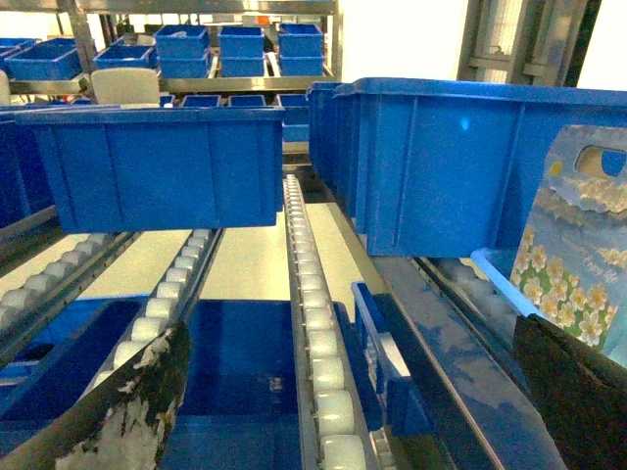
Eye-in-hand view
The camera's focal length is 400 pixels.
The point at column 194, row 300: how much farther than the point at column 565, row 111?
7 cm

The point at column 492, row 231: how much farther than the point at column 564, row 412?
33 cm

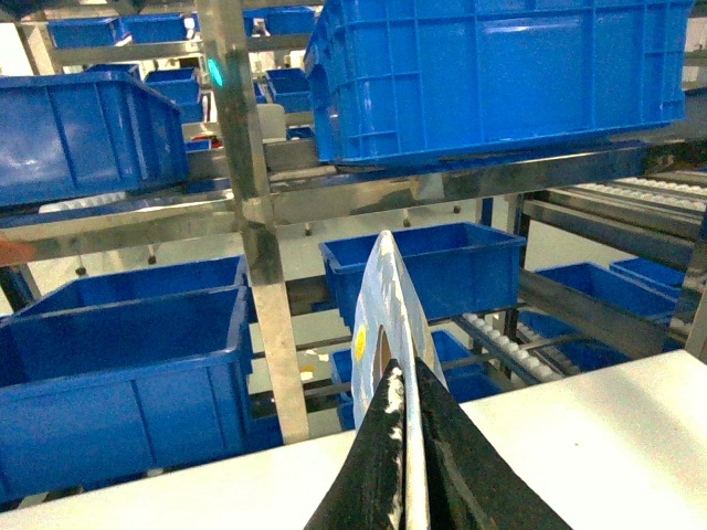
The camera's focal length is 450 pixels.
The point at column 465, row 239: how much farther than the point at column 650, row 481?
80 cm

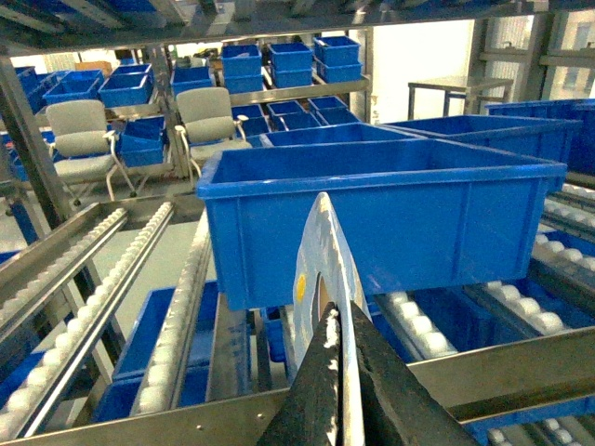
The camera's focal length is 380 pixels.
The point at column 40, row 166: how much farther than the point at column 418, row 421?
83 cm

